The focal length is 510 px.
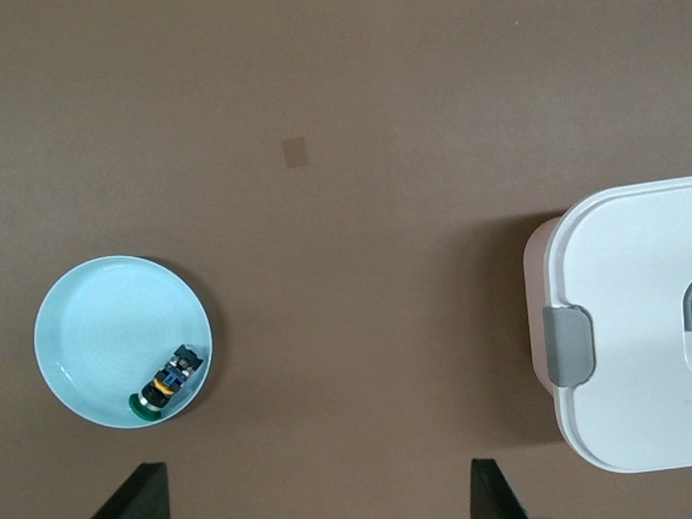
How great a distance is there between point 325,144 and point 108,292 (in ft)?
0.918

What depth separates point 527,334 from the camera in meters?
0.554

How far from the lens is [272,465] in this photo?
0.564m

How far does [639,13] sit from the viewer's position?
1.743ft

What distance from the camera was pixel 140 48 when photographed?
535 mm

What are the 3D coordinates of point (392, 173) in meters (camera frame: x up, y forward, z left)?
(0.090, 0.542, -0.050)

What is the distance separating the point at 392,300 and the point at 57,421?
0.393 m

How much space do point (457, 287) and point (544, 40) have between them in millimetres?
273

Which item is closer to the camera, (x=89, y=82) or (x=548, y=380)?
(x=548, y=380)

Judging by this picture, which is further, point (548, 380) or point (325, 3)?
point (325, 3)

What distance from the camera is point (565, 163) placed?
0.541 metres

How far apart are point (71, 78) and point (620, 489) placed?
2.448ft

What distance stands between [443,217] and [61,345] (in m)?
0.434

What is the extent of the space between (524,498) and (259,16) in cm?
59.8

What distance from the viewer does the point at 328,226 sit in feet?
1.791

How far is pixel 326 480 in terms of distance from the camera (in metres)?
0.565

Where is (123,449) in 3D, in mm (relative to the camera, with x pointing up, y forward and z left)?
(-211, 563, 247)

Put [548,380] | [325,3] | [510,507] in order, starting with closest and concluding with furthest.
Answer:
1. [510,507]
2. [548,380]
3. [325,3]

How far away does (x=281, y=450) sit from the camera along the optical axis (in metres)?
0.563

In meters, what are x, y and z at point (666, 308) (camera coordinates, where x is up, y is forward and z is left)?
(-0.039, 0.396, -0.253)

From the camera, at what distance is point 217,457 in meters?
0.563

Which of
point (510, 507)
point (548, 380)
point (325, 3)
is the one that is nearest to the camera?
point (510, 507)

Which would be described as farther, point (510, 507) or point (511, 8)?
point (511, 8)
